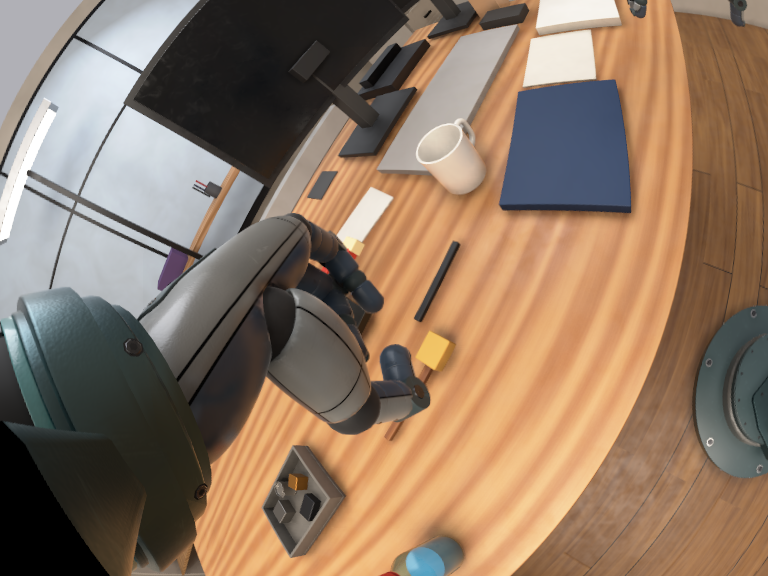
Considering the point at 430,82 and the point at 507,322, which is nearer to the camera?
the point at 507,322

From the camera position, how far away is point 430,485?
36.0cm

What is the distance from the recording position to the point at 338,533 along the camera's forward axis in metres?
0.415

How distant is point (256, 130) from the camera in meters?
0.640

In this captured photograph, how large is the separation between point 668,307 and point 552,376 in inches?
6.54

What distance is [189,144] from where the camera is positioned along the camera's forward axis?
1.878 meters

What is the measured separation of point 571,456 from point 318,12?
0.995 meters

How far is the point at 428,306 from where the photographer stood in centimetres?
47.1

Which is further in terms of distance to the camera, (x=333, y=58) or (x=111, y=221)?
(x=111, y=221)

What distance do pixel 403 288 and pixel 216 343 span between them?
472 millimetres

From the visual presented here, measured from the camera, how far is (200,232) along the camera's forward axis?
5.826 ft

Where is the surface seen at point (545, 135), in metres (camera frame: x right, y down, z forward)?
(0.263, -0.248, 0.410)

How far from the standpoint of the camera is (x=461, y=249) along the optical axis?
473mm

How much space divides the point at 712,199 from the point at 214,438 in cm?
146.2

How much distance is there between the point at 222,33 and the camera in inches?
18.26

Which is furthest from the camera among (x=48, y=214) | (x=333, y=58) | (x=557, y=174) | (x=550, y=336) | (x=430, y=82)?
(x=48, y=214)

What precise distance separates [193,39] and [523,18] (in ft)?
2.796

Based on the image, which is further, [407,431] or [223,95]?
[223,95]

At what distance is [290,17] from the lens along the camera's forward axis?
1.696 ft

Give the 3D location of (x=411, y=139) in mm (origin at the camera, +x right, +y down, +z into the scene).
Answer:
(63, -338, 642)

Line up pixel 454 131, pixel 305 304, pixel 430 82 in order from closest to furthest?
pixel 305 304
pixel 454 131
pixel 430 82

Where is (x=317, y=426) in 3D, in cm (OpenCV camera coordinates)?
(-12.8, 26.7, 54.2)

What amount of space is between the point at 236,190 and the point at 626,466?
290.7 centimetres
